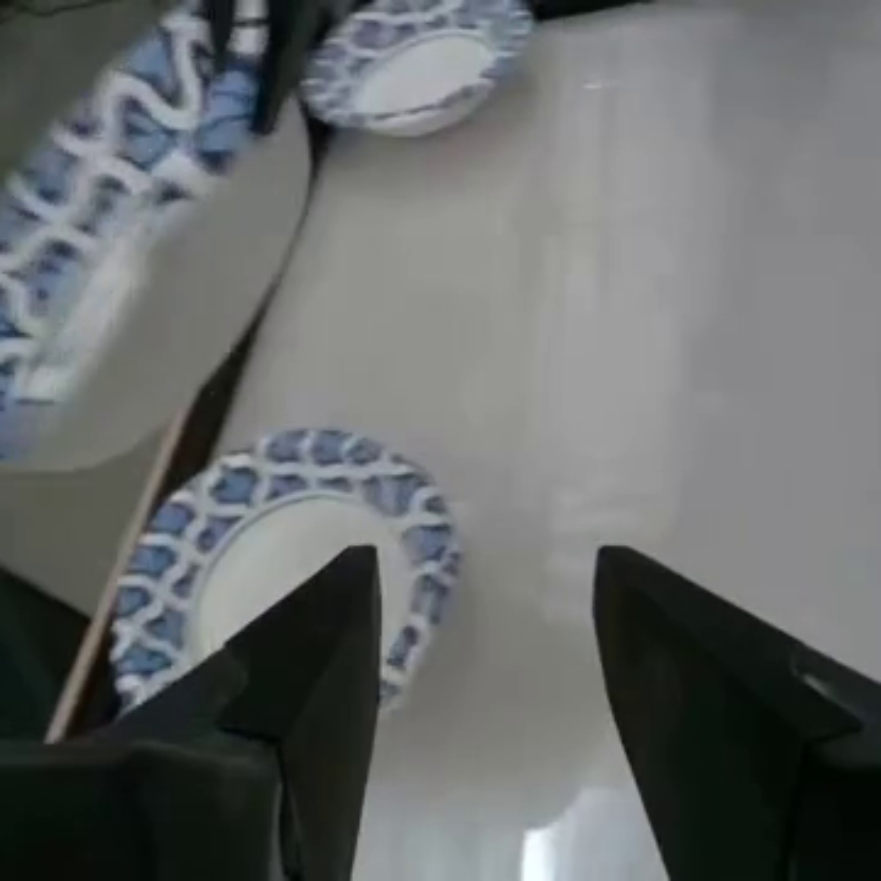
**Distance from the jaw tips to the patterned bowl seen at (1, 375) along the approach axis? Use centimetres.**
14.3 centimetres

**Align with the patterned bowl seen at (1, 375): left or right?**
left

